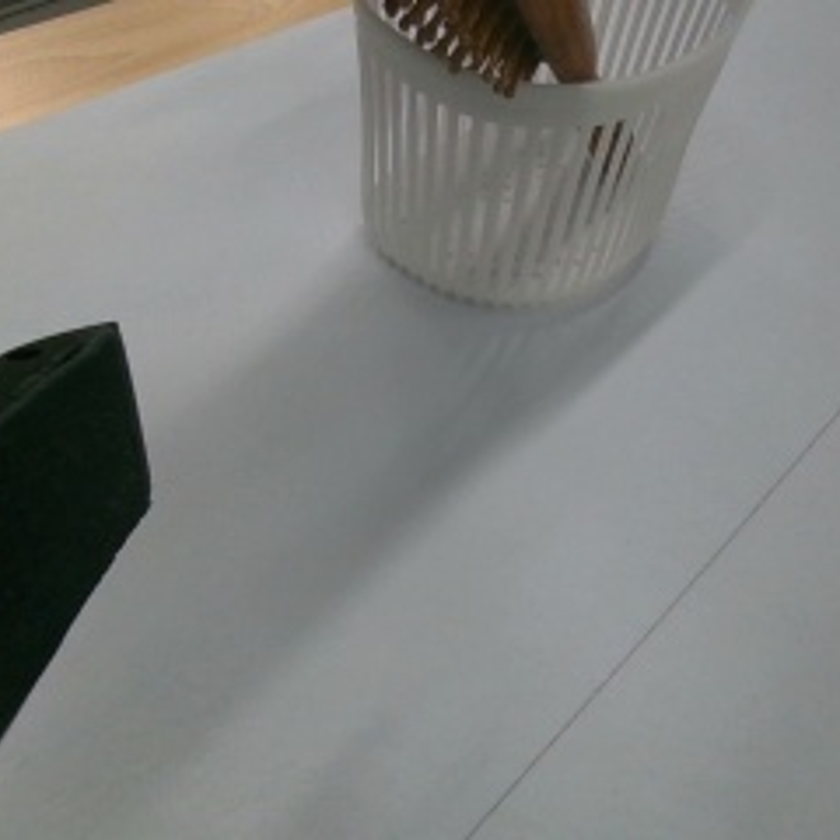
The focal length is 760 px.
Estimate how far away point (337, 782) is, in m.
0.180
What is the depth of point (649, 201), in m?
0.261
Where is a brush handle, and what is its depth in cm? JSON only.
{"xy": [568, 43], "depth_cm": 18.4}
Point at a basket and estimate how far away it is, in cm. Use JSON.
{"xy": [516, 183], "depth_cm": 22.4}
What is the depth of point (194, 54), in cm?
37.4
